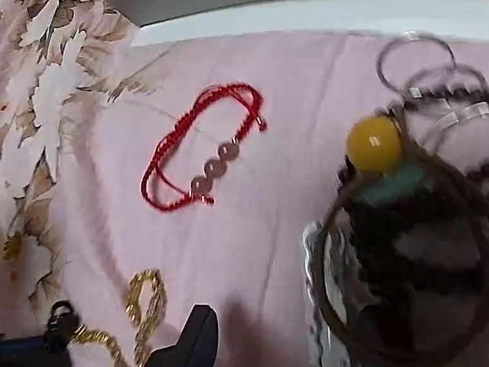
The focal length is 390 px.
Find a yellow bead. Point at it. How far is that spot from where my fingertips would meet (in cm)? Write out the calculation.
Where the fingertips would meet: at (290, 323), depth ~ 12.9 cm
Yellow bead: at (373, 141), depth ~ 11.0 cm
Ahead = object depth - fingertip depth = 11.0 - 12.9 = -1.9 cm
Right of the fingertips ~ 2.4 cm
Down from the fingertips ~ -5.8 cm
Total distance = sqrt(ahead**2 + right**2 + down**2) = sqrt((-1.9)**2 + 2.4**2 + (-5.8)**2) = 6.6 cm
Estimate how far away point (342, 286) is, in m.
0.12
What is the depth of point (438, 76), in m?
0.13
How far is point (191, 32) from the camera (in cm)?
19.4
